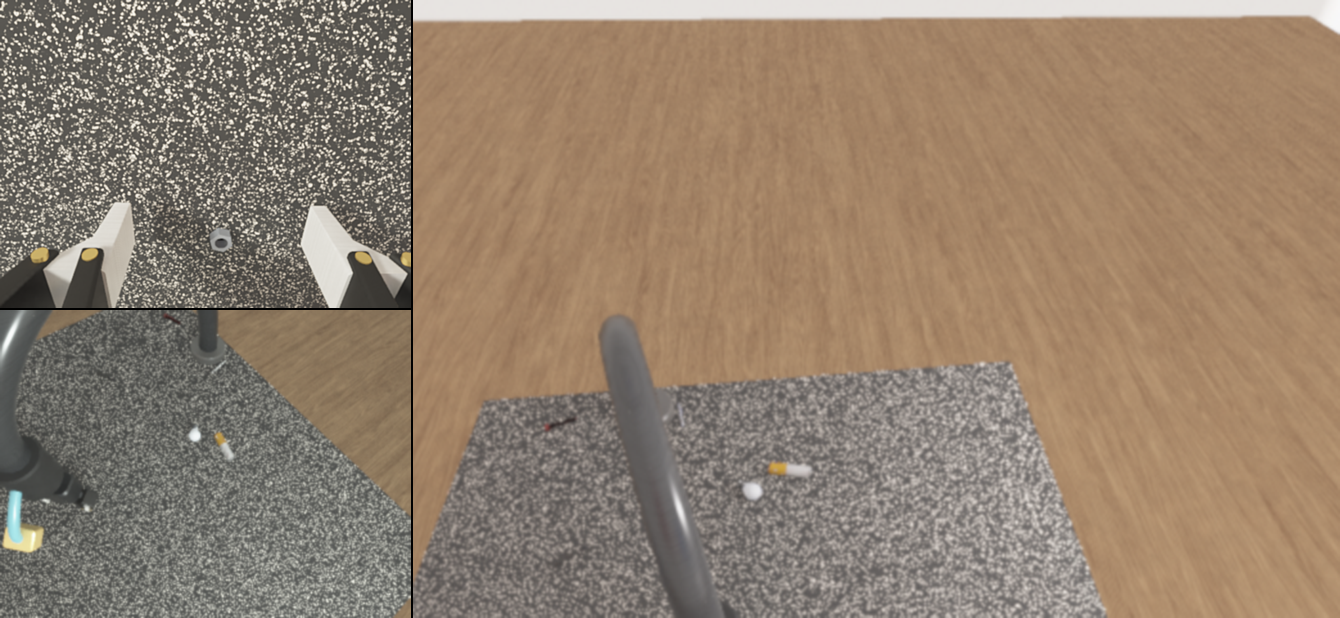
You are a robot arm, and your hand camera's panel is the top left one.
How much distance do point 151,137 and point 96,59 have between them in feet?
0.11

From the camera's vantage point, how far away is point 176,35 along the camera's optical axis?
95mm

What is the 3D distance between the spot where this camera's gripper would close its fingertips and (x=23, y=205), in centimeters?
9.1

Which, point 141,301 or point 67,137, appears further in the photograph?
point 141,301

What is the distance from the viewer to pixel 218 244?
5.23 inches

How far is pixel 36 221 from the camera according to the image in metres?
0.13

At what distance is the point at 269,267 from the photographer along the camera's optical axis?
14.4 cm

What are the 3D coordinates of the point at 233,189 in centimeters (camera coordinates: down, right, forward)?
(1.6, 1.3, 12.2)

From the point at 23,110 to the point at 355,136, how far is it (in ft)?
0.44

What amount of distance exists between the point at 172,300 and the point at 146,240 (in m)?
0.05

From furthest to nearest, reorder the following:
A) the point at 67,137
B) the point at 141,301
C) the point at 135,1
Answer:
1. the point at 141,301
2. the point at 67,137
3. the point at 135,1

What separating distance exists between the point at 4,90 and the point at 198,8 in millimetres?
78

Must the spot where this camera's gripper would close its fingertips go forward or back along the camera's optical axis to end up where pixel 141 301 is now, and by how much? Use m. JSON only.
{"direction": "forward", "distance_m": 0.038}

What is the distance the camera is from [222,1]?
9.0 centimetres

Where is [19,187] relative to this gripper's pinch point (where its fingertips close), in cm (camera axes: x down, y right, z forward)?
(-1.6, -8.9, 0.4)

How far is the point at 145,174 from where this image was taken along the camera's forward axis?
11.9 cm

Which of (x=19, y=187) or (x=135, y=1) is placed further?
(x=19, y=187)

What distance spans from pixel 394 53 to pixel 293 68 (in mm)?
36

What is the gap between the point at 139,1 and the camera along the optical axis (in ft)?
0.30

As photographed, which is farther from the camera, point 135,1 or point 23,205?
point 23,205

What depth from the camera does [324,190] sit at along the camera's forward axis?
12.3cm

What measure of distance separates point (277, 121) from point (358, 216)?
65 mm

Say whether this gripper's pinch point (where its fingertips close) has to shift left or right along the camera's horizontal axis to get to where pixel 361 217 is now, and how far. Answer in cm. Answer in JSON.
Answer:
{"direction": "right", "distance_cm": 6.8}

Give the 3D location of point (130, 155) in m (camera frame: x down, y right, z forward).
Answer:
(0.001, -0.032, 0.115)

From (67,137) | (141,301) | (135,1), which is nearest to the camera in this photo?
(135,1)

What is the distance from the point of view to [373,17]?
0.09 m

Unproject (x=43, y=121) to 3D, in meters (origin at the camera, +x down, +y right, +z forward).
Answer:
(-0.013, -0.064, 0.108)
